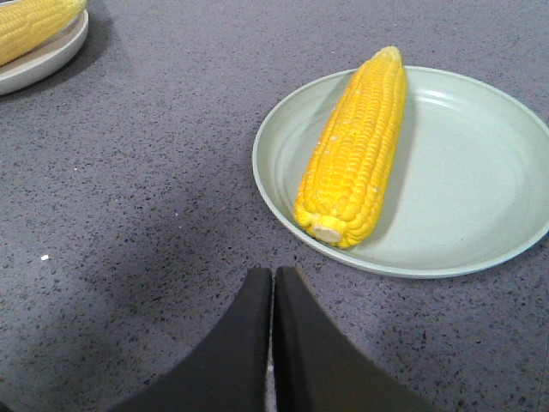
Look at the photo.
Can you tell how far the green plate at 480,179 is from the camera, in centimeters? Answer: about 29.1 cm
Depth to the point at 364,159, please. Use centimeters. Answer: about 26.0 cm
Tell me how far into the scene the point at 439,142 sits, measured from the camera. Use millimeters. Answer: about 314 mm
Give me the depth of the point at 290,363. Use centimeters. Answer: about 8.0 cm
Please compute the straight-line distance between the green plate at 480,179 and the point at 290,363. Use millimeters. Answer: about 253 mm
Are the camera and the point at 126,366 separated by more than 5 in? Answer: yes
